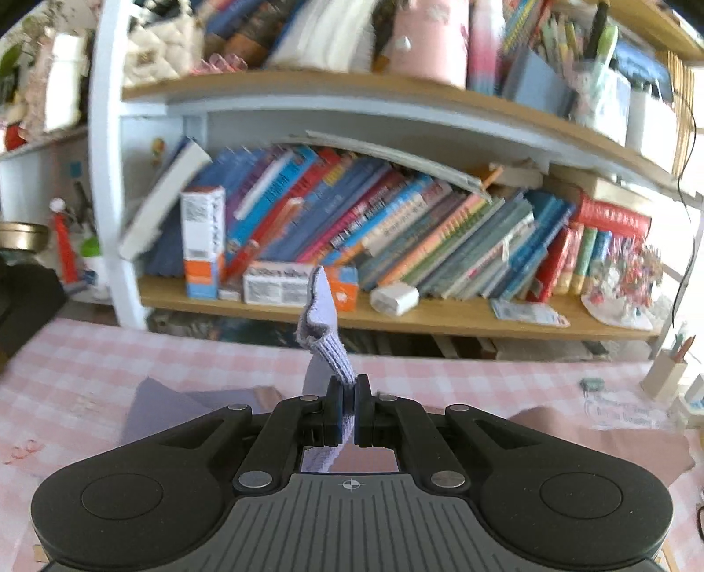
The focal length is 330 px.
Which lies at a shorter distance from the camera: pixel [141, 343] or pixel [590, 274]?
Closer: pixel [141, 343]
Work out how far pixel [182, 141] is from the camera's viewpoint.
Estimated at 320 mm.
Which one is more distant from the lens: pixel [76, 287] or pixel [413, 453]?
Pixel [76, 287], by depth.
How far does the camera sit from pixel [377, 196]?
I'd say 407 mm.
